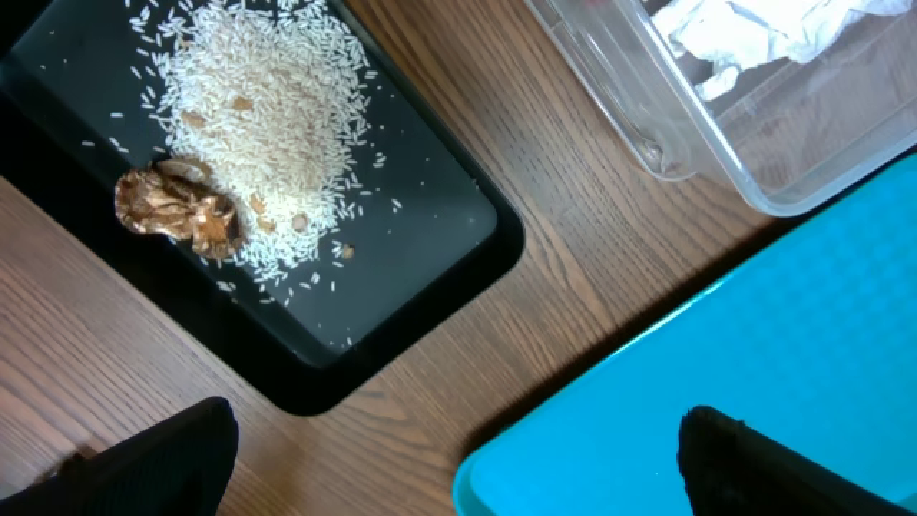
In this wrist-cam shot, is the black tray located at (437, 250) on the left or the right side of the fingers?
Left

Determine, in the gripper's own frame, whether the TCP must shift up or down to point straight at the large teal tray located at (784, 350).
Down

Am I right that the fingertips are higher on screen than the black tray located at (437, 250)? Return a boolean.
False

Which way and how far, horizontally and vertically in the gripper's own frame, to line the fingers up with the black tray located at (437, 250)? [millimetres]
15mm to the left and 52mm down

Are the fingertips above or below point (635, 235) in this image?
Below

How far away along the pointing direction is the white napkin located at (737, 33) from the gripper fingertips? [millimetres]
182mm

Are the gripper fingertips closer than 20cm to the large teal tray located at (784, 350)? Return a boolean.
False

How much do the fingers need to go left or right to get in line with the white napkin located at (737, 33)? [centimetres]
13.6cm to the right

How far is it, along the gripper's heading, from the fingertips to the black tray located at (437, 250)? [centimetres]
19.7cm

